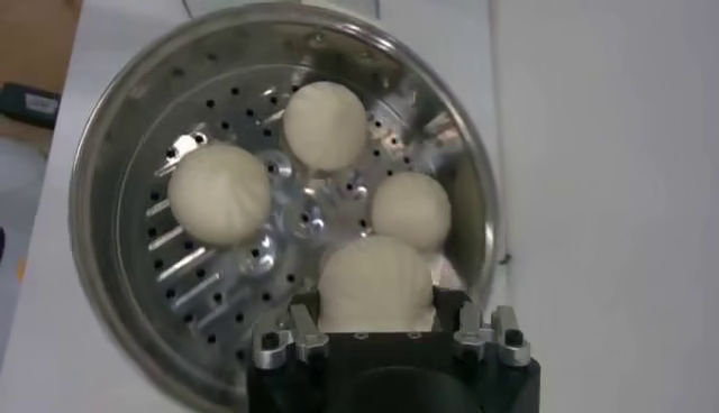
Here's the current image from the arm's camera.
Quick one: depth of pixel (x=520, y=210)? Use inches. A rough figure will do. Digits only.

22

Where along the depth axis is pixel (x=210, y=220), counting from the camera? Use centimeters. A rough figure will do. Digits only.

25

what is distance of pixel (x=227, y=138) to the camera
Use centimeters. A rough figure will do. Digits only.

31

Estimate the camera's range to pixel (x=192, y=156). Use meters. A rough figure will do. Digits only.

0.25

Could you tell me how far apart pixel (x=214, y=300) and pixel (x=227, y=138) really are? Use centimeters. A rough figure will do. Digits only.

13

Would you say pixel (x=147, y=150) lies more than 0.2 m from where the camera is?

Yep

